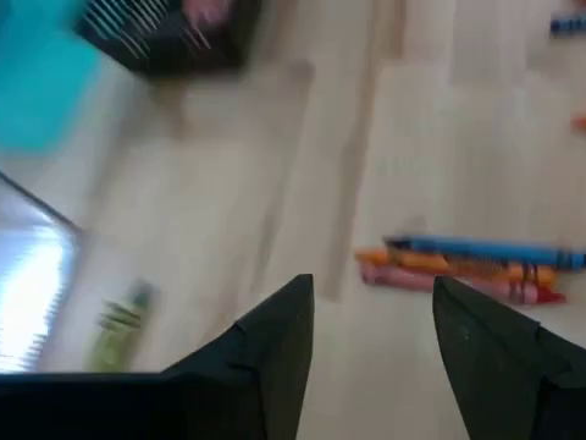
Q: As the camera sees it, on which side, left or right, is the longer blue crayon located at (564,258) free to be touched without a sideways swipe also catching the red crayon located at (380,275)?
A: Right
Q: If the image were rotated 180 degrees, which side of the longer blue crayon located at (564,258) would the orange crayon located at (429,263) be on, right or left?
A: Right
